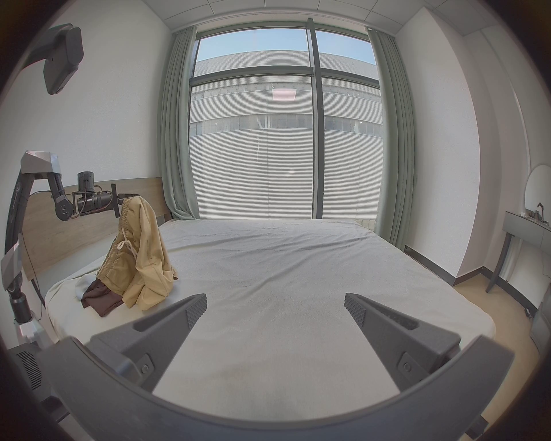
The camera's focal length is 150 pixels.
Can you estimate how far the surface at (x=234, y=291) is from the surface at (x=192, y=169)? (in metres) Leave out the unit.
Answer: 1.52
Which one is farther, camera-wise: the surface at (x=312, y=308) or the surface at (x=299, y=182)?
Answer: surface at (x=299, y=182)
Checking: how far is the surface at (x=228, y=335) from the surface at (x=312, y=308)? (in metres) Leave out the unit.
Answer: 0.26
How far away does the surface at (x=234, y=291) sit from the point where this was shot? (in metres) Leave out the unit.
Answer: 0.50
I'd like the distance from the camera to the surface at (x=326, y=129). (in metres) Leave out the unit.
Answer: 1.31
